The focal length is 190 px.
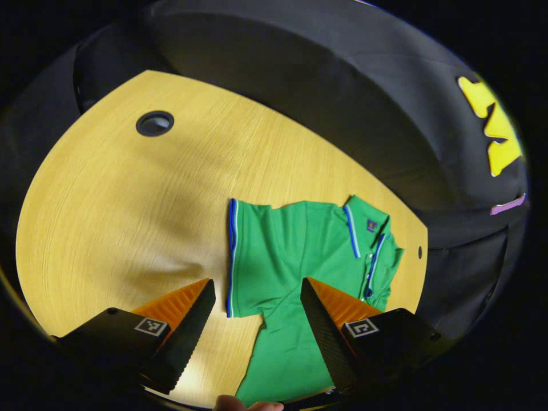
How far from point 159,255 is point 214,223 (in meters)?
0.073

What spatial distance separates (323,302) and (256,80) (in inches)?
13.46

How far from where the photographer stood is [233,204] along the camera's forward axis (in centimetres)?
20.2

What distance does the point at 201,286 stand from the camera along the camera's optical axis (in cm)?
12.2

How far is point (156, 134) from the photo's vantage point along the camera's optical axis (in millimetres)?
182

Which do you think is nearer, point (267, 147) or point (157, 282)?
point (157, 282)

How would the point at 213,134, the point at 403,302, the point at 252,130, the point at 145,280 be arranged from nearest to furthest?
the point at 145,280 → the point at 213,134 → the point at 252,130 → the point at 403,302

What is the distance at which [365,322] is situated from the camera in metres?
0.065

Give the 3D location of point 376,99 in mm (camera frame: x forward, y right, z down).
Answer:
(210, 167, -193)

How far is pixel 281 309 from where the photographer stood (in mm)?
195

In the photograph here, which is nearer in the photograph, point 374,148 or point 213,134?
point 213,134

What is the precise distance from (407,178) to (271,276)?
421 mm

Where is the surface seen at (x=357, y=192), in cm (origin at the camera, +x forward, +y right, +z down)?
(34.7, 17.2, -3.0)

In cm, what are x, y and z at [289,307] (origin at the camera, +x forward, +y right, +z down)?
(20.1, 2.2, 14.9)

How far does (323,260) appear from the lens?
9.76 inches

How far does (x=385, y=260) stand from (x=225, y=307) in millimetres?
333

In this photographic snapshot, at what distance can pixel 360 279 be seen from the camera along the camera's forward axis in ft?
0.902

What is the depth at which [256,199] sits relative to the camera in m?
0.227

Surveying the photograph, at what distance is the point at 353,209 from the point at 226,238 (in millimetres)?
230

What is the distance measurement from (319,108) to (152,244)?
0.334 m

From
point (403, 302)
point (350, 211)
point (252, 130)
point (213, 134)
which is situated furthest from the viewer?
point (403, 302)

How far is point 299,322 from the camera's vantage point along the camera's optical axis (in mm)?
198

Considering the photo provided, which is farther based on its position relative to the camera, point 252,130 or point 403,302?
point 403,302
